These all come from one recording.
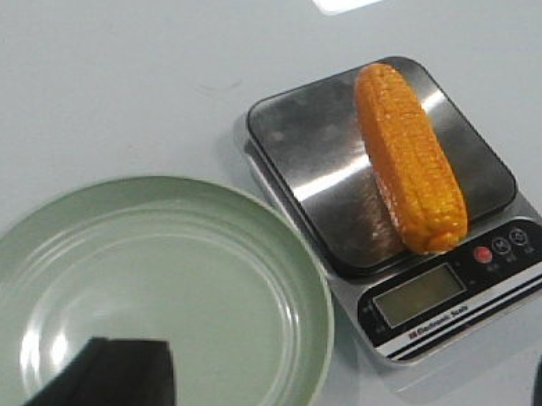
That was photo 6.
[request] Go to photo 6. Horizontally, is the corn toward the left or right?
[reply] Right
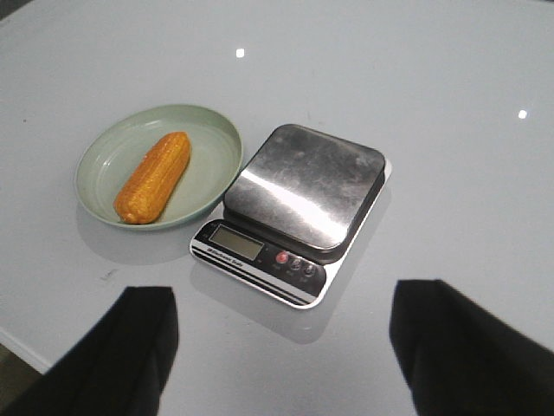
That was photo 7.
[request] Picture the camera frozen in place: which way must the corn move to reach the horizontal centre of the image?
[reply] Right
